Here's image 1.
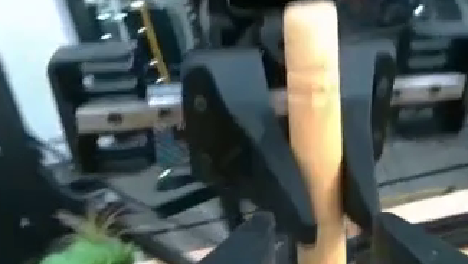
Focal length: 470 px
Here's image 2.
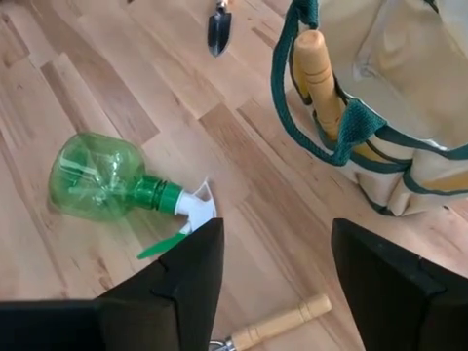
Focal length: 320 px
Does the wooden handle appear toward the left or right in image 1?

right

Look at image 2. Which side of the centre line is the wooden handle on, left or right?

right

